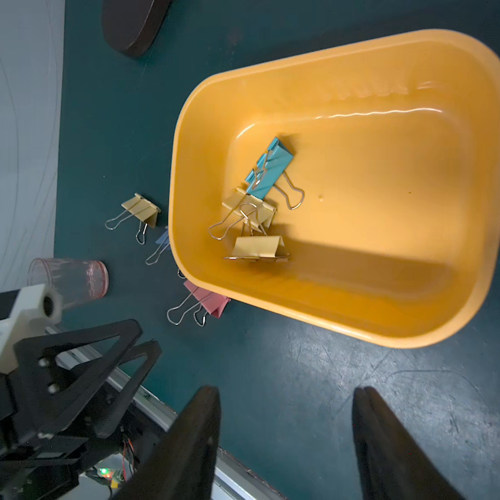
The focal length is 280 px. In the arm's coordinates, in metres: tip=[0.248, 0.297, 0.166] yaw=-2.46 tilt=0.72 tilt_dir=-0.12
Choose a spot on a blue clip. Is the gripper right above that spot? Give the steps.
Blue clip: pixel (272, 163)
Spot straight below the gripper: (355, 339)
Offset right in the picture ≈ -0.090 m
Offset up in the picture ≈ 0.124 m
Picture right, in the arm's axes = (cos(yaw), sin(yaw)) = (cos(-2.46), sin(-2.46)) = (-0.777, -0.630)
Picture up, in the arm's axes = (-sin(yaw), cos(yaw)) = (0.630, -0.777)
Move = offset right · picture right + offset up · picture up = -0.090 · (-0.777, -0.630) + 0.124 · (0.630, -0.777) = (0.148, -0.040) m
Goal = tip + move = (0.248, 0.297) + (0.148, -0.040) = (0.396, 0.257) m
Length of the move = √(0.148² + (-0.040)²) = 0.153 m
Lined up (within 0.02 m)? 0.153 ≥ 0.02, so no
